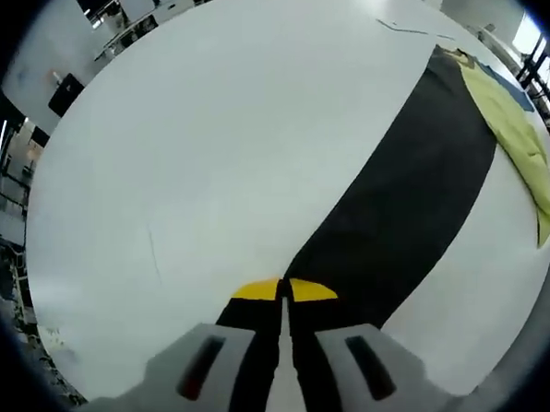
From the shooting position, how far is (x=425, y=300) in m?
0.10

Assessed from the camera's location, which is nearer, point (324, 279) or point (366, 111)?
point (324, 279)

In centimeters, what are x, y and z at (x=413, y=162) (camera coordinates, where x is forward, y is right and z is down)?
(12.3, 11.0, -3.3)

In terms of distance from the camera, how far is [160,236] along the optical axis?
14.4cm

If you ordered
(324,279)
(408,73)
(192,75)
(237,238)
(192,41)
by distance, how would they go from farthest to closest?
(192,41) > (192,75) > (408,73) > (237,238) > (324,279)

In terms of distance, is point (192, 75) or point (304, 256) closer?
point (304, 256)

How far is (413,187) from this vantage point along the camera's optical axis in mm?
118

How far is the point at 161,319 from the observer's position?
12.5 centimetres

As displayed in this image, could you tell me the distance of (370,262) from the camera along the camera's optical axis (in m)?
0.11

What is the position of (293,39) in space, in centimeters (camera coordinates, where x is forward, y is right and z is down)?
(19.3, 2.3, -22.8)

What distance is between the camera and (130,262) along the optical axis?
0.14 meters

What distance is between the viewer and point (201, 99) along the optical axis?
179 millimetres

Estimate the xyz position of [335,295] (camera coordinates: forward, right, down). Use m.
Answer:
(0.091, 0.031, 0.047)

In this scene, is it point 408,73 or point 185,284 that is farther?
point 408,73

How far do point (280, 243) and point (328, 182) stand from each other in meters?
0.06

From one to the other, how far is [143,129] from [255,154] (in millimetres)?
160

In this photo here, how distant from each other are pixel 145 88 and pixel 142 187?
0.644ft

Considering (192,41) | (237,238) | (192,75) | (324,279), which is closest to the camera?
(324,279)

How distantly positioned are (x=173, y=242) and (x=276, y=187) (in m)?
0.09

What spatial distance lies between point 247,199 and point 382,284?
11.1cm

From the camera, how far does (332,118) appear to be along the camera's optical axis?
0.487 feet

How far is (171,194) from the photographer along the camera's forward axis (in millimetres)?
152

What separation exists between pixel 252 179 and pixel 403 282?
5.23 inches
